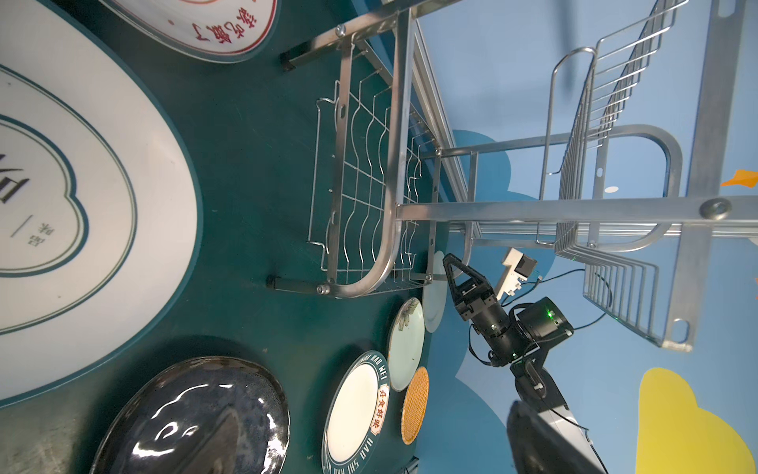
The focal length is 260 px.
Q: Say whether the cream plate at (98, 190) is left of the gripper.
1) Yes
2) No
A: 1
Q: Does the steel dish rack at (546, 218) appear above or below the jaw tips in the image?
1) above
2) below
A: 1
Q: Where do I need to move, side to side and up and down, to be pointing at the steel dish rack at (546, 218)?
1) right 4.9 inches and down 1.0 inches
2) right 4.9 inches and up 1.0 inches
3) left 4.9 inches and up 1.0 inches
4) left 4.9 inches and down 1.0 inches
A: 2
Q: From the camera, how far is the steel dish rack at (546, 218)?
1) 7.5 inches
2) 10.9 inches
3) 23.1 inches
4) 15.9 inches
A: 1
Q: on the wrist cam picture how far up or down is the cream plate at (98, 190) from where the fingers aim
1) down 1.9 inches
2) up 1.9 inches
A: 2
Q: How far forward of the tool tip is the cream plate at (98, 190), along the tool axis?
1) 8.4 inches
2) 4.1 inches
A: 2
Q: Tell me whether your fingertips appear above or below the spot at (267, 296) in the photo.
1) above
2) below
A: 2
